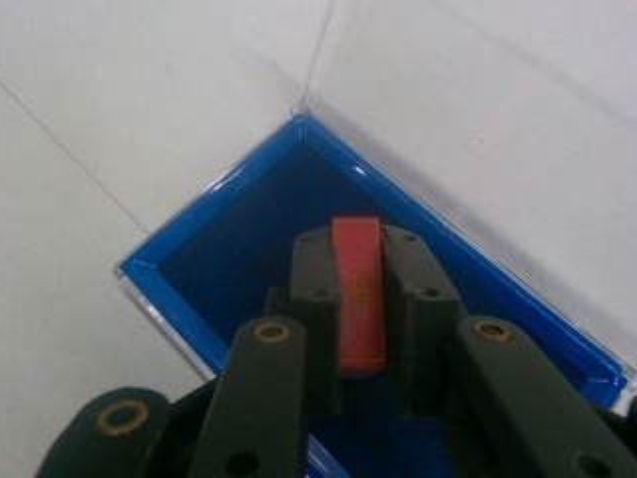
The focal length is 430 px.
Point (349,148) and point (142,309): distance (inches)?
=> About 3.5 in, straight-line.
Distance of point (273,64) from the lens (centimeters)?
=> About 18.5 cm.
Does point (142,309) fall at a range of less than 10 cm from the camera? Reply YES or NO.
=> NO.
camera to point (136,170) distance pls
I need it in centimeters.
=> Depth: 16.6 cm.
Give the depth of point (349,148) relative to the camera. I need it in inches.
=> Close to 5.9 in.
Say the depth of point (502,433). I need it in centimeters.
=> I'd estimate 5.3 cm.
